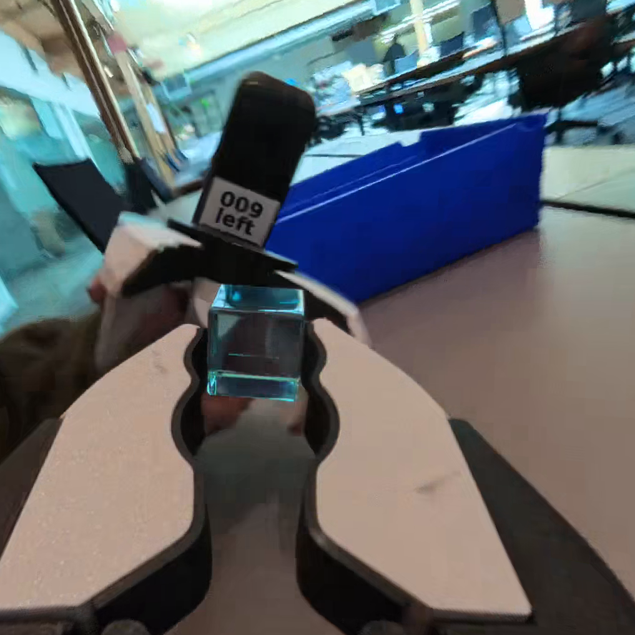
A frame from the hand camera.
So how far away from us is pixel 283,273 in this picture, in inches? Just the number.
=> 9.2
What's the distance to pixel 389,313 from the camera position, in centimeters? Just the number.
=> 45.4
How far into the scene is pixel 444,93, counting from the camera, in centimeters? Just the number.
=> 364.8
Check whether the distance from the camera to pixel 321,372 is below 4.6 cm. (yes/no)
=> No.
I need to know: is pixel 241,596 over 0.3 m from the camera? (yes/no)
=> No.
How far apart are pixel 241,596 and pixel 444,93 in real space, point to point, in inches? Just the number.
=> 152.8
